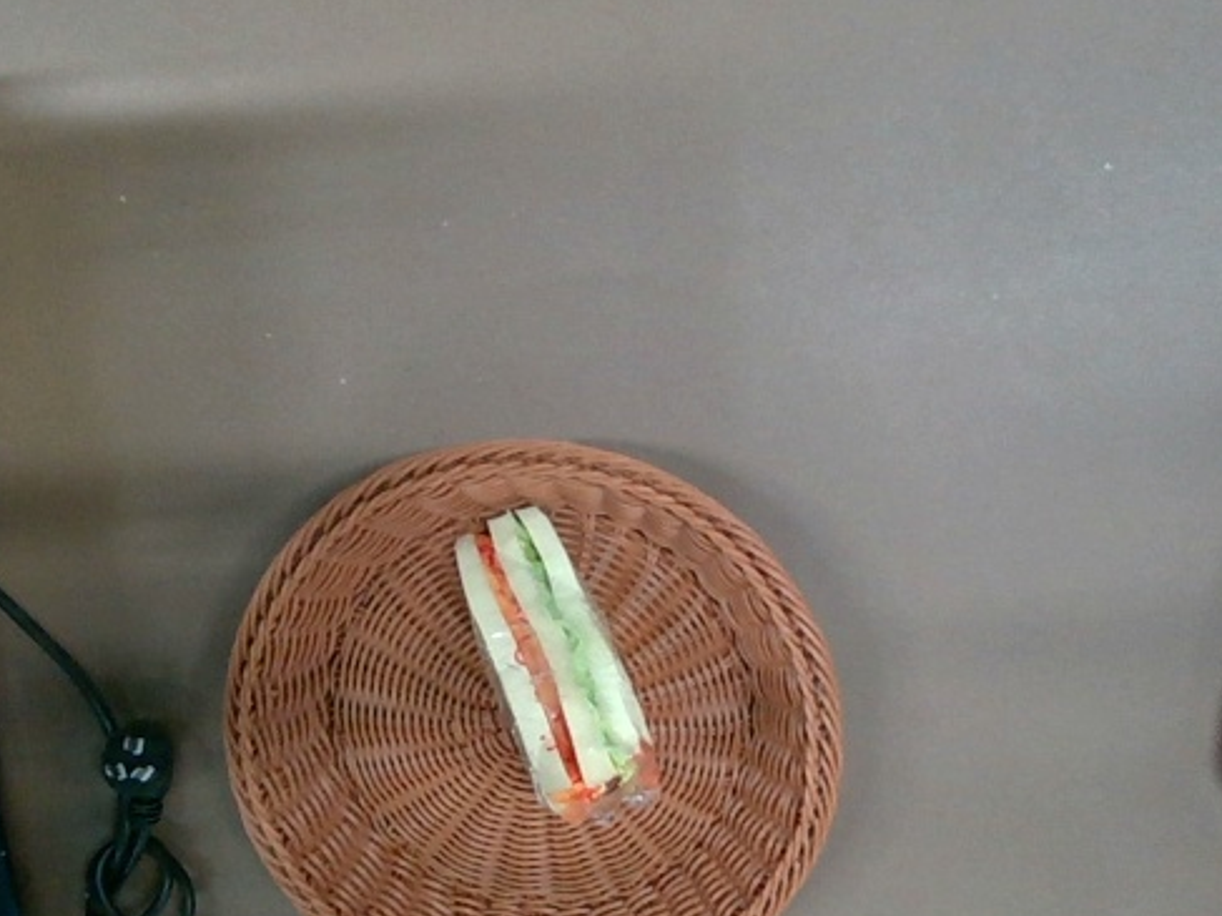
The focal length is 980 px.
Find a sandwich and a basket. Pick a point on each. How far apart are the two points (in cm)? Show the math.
Sandwich: at (550, 671), depth ≈ 40.6 cm
Basket: at (370, 774), depth ≈ 50.8 cm
Offset in the image plane ≈ 11.7 cm
Depth offset = 50.8 − 40.6 = 10.2 cm
Straight-line distance = √(offset in the image plane² + depth offset²) = √(11.7² + 10.2²) = 15.5 cm
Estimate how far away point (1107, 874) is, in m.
0.510
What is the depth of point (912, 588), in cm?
48.5
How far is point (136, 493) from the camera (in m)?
0.500
